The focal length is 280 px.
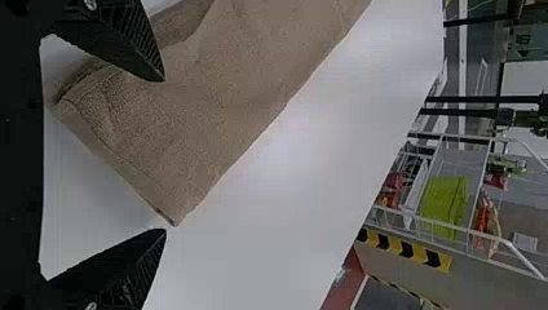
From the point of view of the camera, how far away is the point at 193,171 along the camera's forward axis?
0.277 metres

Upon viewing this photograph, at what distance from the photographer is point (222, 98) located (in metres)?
0.308

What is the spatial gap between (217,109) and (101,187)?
0.432ft

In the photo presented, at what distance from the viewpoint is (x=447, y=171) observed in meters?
2.177

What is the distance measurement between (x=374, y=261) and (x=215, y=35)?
2707 mm

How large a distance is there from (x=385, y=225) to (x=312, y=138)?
5.424ft

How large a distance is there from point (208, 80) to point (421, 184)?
7.503 ft

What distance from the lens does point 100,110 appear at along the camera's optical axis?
0.218 meters

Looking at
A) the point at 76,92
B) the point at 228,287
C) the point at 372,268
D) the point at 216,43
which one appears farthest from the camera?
the point at 372,268

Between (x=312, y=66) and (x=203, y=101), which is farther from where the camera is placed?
(x=312, y=66)

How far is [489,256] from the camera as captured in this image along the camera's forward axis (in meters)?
1.474

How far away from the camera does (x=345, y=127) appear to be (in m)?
0.545

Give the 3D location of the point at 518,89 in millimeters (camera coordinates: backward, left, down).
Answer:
(-7630, -6603, -1760)

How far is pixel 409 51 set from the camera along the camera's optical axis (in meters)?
0.745

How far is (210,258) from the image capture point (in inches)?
13.31

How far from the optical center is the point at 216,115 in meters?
0.299

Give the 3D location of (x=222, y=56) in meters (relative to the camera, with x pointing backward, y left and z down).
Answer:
(-0.306, 0.060, -0.107)

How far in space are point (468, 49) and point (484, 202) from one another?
5.169 m

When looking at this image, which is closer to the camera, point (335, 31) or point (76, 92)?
point (76, 92)

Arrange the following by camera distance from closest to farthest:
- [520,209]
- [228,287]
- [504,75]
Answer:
[228,287], [520,209], [504,75]

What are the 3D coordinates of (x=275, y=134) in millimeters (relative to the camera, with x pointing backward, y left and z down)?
(-397, 3, -27)

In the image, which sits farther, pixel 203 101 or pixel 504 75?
pixel 504 75

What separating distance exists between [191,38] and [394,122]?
24.06 inches
